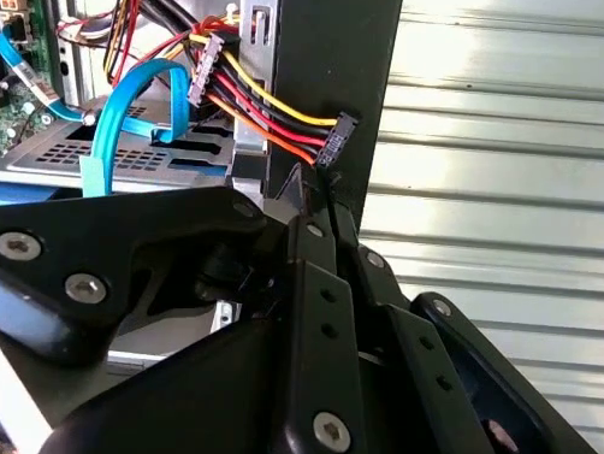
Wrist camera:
* **the spot at (581, 201) depth value:** 15 inches
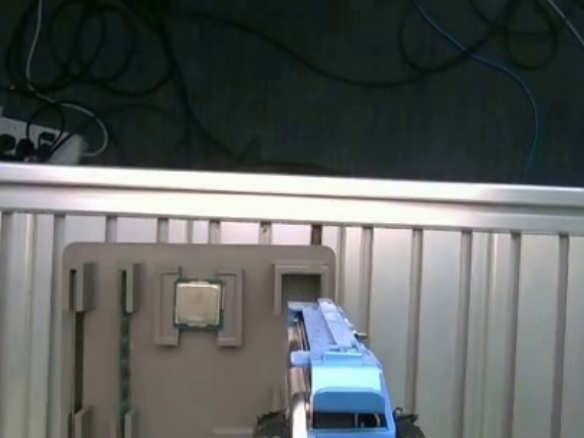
* **the spot at (219, 202) depth value:** 17 inches
